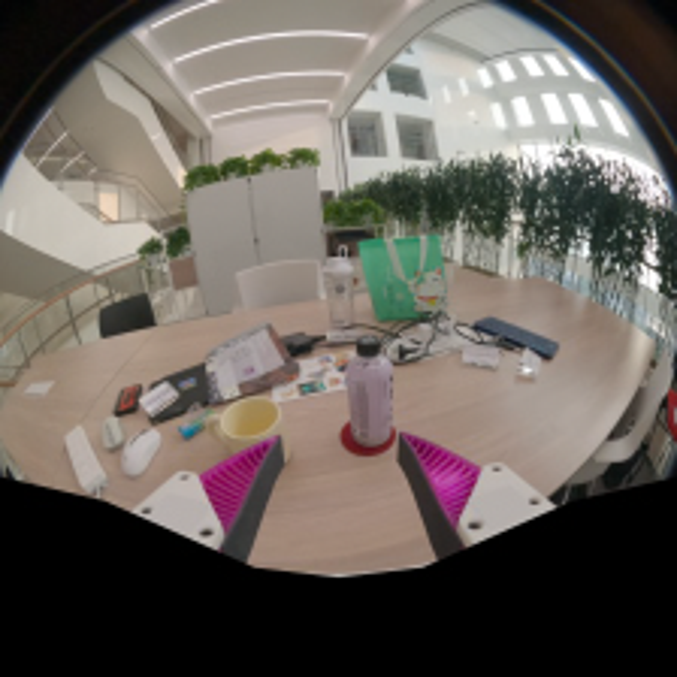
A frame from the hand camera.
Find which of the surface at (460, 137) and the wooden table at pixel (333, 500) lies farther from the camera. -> the surface at (460, 137)
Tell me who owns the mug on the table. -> The photo doesn't show who the mug belongs to, so I can't tell.
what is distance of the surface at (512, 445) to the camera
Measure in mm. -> 330 mm
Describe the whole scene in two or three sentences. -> A wooden table holds a bottle, a yellow mug, a green bag, a white computer mouse, cables and various small items. Two gripper fingers with magenta ribbed inner parts reach in from the bottom. Behind the table are chairs, a pale cabinet and many green plants in a bright, modern building.
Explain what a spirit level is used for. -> A spirit level is used to check whether a surface is perfectly horizontal or vertical.
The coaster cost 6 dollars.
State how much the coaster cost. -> 6 dollars
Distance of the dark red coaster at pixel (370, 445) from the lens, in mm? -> 383 mm
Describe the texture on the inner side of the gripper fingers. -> Ribbed, with parallel ridges
